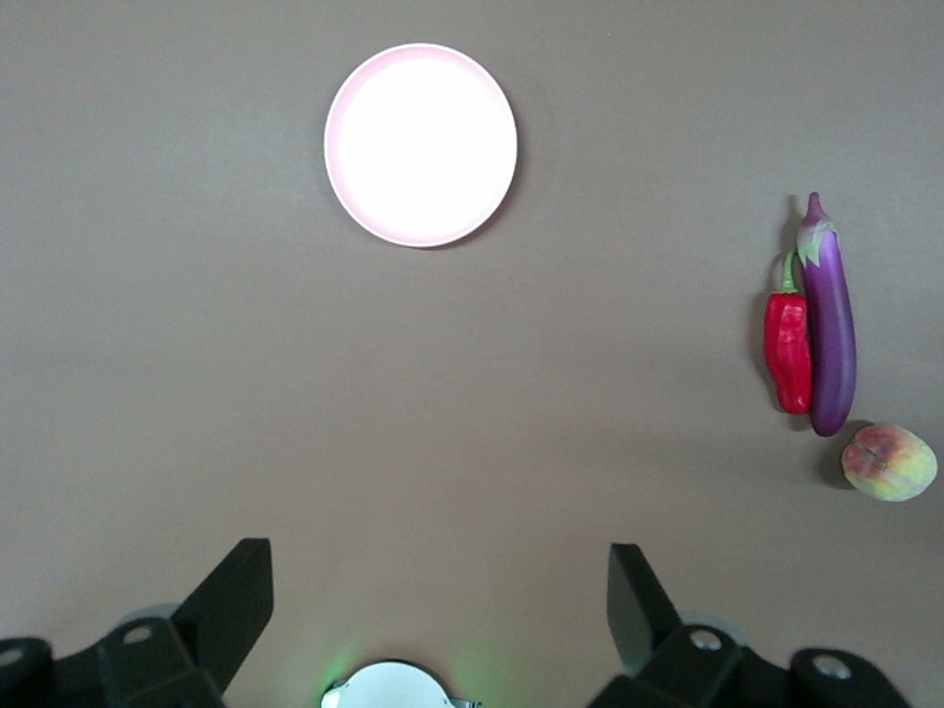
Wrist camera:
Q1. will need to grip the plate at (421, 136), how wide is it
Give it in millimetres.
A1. Around 197 mm, I'd say.

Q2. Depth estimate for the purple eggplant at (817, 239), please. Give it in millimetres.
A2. That's 555 mm.

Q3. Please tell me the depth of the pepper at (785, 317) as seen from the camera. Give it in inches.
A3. 22.6 in.

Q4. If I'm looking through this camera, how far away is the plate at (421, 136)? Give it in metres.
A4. 0.595 m, roughly.

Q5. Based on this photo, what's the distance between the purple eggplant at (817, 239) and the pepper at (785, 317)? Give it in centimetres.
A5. approx 8.1 cm

